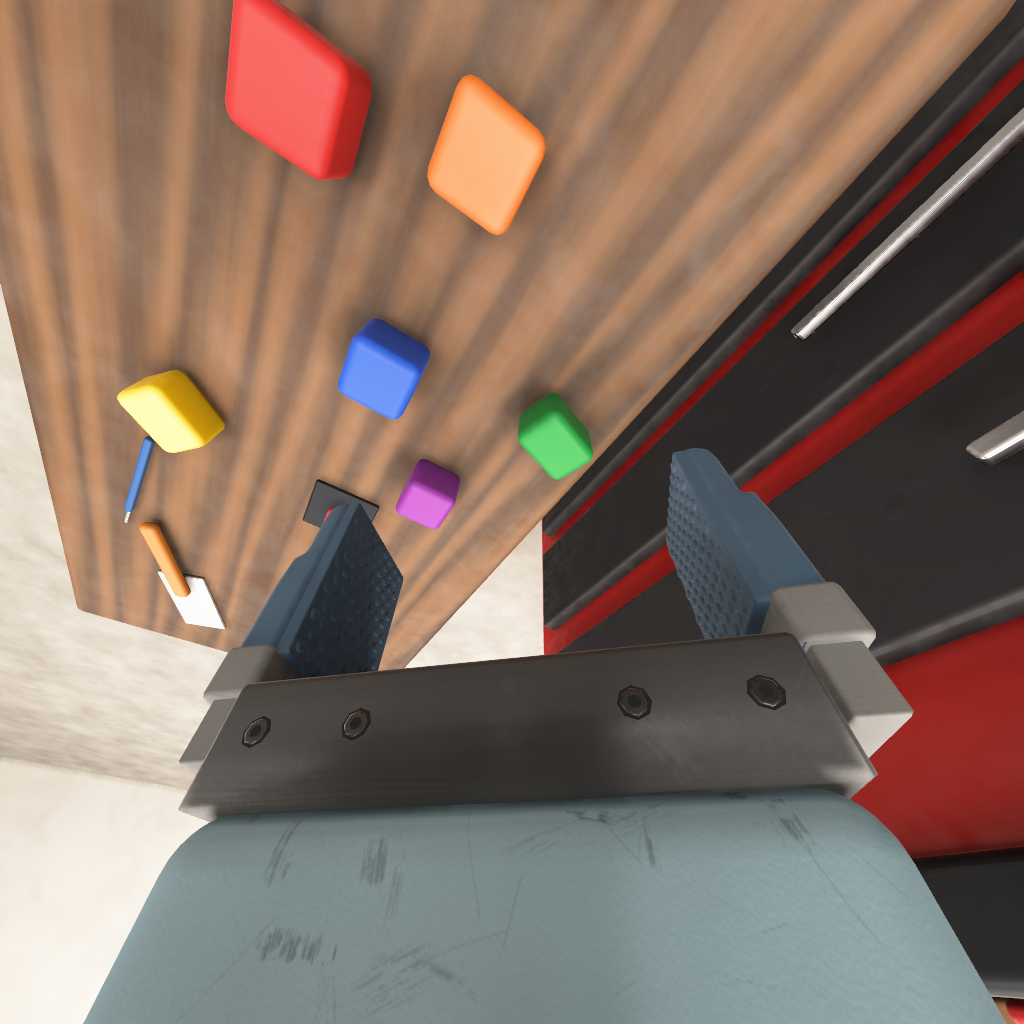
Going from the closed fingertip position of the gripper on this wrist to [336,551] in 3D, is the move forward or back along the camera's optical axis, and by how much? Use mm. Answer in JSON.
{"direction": "back", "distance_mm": 22}

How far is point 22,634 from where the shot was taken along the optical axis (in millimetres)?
2457

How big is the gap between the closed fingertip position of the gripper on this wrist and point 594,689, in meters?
0.076

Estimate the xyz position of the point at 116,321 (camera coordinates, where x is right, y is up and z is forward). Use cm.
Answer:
(-32.2, 15.5, 32.4)

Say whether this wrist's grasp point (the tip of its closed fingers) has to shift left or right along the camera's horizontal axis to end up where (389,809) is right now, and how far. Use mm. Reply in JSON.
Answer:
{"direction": "left", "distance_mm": 20}

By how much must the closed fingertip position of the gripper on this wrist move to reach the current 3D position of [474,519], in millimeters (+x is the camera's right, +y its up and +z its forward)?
(-45, -5, 320)

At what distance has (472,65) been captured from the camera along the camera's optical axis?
222mm

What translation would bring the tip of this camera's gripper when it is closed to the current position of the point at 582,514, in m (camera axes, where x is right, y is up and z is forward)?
(0.178, -0.003, 0.886)

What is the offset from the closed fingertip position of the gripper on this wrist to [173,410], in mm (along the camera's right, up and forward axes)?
(-284, 88, 200)

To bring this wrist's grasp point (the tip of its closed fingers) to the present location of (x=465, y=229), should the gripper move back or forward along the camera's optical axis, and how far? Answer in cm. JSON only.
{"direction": "forward", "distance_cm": 14.1}

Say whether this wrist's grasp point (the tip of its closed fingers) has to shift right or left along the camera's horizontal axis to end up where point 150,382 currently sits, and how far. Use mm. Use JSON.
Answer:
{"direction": "left", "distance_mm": 296}

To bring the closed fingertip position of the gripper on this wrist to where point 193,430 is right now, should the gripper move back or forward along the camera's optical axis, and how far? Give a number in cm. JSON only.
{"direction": "forward", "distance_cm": 21.4}

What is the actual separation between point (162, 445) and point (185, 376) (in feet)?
0.211

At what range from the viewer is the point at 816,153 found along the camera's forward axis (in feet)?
0.785

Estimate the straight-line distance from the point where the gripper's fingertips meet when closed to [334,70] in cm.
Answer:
24.3

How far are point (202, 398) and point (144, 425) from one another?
49mm

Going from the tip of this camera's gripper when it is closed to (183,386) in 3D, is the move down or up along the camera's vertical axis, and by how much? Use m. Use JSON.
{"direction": "up", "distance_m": 0.111}

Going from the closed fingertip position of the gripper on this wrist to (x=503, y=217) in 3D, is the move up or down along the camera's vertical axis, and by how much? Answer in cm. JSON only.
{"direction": "up", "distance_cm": 16.5}

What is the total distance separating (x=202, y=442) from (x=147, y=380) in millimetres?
61

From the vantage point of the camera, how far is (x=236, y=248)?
0.939 ft
